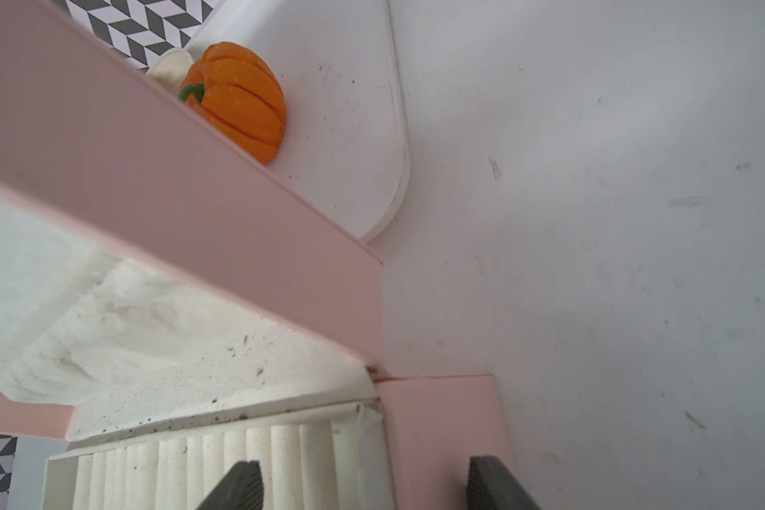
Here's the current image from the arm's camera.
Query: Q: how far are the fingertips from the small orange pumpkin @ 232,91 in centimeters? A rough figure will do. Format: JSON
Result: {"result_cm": 21}
